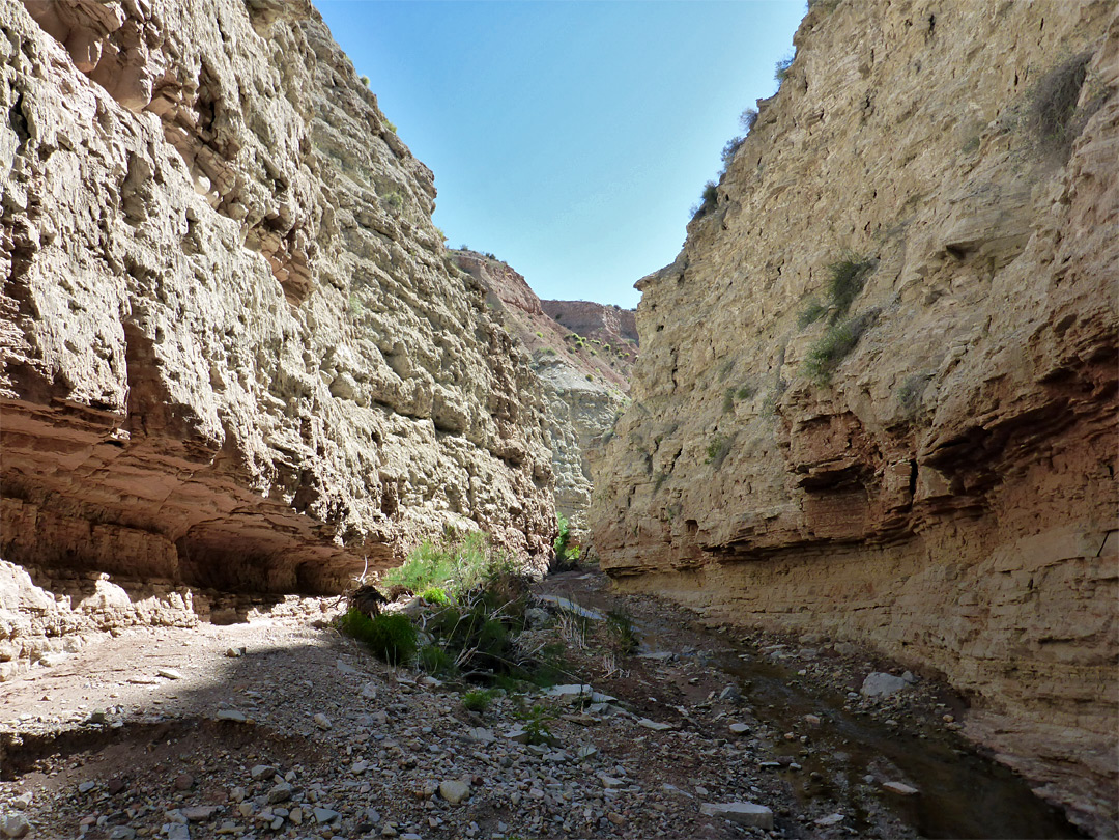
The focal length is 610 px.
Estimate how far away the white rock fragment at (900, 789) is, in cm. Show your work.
Opposite edges: (882, 782), (917, 793)
Physical size ~ 32.6 cm
Size in the image = sqrt((917 - 882)**2 + (793 - 782)**2) = 37 px
Depth = focal length * physical size / size in the image = 610 * 32.6 / 37 = 537.5 cm
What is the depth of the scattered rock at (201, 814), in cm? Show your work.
Opposite edges: (181, 811), (218, 809)
Physical size ~ 22.9 cm
Size in the image = sqrt((218 - 181)**2 + (811 - 809)**2) = 37 px
Depth = focal length * physical size / size in the image = 610 * 22.9 / 37 = 377.5 cm
